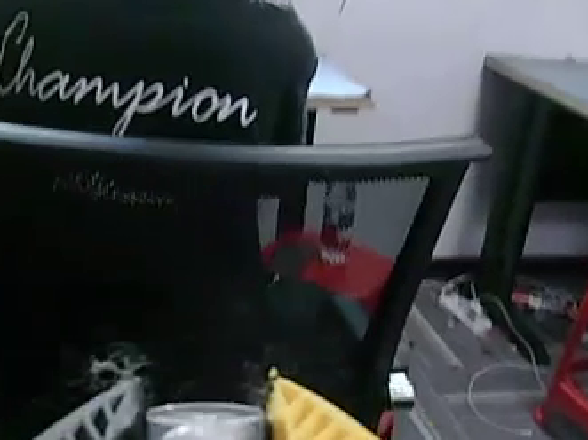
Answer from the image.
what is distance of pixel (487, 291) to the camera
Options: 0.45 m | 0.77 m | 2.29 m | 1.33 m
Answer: 2.29 m
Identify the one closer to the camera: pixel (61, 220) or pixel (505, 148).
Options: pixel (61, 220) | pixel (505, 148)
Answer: pixel (61, 220)
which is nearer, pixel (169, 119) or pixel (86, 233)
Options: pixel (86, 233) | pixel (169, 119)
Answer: pixel (86, 233)
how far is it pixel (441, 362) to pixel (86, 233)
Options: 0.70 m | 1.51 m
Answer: 1.51 m
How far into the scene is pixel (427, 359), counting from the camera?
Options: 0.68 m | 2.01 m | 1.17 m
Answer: 2.01 m
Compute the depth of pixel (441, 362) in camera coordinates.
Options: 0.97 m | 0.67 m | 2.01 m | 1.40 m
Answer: 2.01 m
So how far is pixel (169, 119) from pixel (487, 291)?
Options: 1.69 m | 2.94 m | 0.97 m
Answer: 1.69 m
